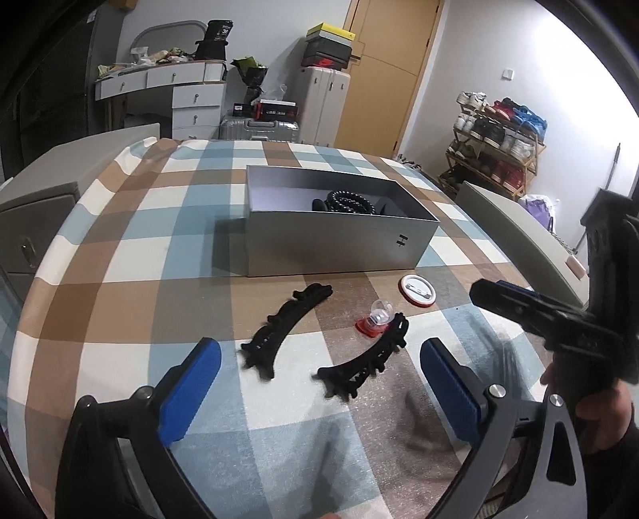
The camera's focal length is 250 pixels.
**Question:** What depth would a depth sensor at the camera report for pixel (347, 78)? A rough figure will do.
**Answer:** 4 ft

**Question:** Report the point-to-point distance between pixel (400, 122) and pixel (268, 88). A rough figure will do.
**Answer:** 4 ft

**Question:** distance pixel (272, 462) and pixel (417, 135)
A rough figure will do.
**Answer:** 9 ft

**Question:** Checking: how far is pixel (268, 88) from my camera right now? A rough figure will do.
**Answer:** 5 ft

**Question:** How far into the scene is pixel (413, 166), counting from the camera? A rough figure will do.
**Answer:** 6 ft

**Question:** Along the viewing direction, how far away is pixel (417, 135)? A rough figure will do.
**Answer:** 7 ft

